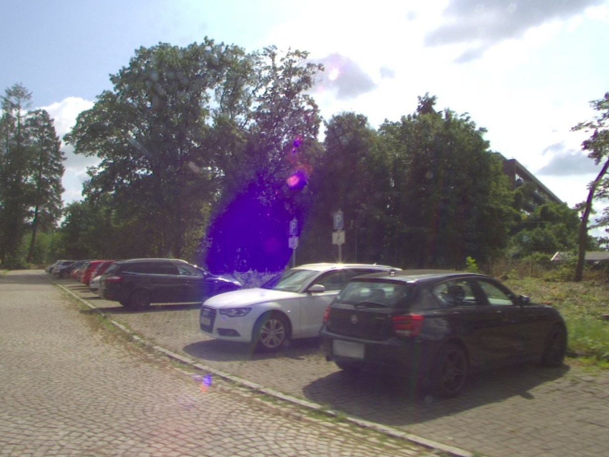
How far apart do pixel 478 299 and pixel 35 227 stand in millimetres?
80860

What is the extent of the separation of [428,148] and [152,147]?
28.6m

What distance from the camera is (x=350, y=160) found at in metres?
59.5

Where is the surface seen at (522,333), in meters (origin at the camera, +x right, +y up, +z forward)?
(2.92, -1.38, 6.97)

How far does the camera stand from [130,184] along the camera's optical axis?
46.3 meters

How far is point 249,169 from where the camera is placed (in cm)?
4579

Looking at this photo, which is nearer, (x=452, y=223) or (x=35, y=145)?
(x=452, y=223)

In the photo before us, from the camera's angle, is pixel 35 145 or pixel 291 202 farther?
pixel 35 145

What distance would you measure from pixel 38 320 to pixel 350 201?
49108 mm

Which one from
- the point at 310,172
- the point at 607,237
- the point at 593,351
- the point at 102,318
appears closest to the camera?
the point at 593,351

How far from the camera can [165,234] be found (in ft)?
168

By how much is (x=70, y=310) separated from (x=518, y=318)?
11918 mm

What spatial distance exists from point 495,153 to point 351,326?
49.6 meters

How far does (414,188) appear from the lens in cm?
5001

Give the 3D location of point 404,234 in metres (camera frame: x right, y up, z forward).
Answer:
(10.86, -0.70, 55.63)

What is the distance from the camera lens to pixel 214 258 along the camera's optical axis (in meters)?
54.9

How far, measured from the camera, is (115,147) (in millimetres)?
49613

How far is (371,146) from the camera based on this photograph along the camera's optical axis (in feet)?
167

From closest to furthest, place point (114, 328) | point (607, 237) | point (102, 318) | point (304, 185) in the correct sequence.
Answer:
point (114, 328) < point (102, 318) < point (607, 237) < point (304, 185)

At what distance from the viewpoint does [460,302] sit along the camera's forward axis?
6822mm

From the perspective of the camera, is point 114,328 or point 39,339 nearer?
point 39,339

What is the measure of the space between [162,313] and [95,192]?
44429 mm

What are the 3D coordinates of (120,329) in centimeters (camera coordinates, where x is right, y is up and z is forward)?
(-401, -212, 1017)
